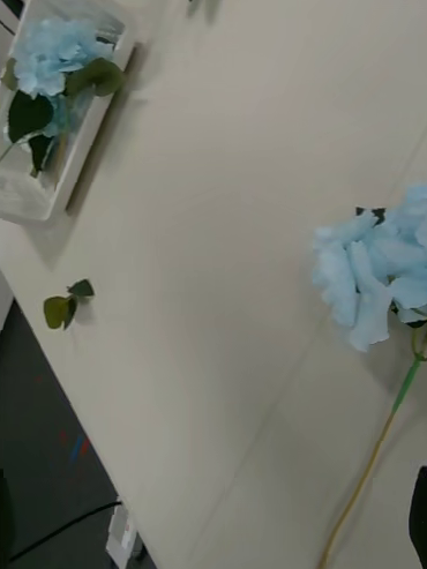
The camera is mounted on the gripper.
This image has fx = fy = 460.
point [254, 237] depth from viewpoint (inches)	17.7
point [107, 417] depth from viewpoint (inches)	22.7
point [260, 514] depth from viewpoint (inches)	15.6
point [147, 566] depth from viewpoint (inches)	61.1
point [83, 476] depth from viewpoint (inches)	76.9
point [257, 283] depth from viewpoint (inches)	17.2
